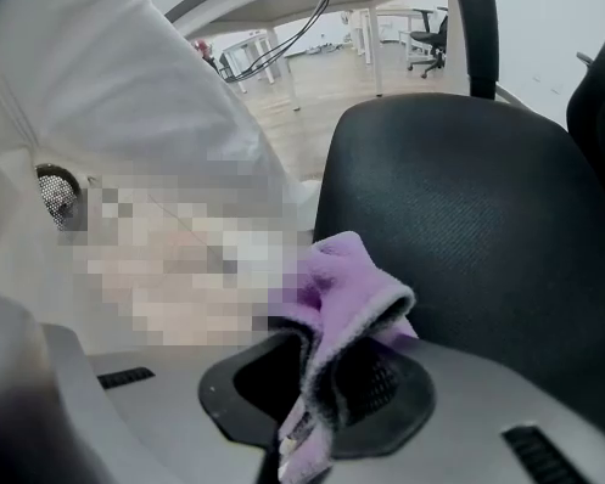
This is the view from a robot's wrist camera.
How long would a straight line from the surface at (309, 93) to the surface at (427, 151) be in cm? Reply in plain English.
The surface at (309, 93) and the surface at (427, 151) sit about 193.4 cm from each other.
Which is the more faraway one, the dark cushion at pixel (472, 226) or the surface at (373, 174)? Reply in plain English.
Between the dark cushion at pixel (472, 226) and the surface at (373, 174), the one lying at greater depth is the surface at (373, 174).
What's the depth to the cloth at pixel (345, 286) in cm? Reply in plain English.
The cloth at pixel (345, 286) appears at a camera distance of 9.6 cm.
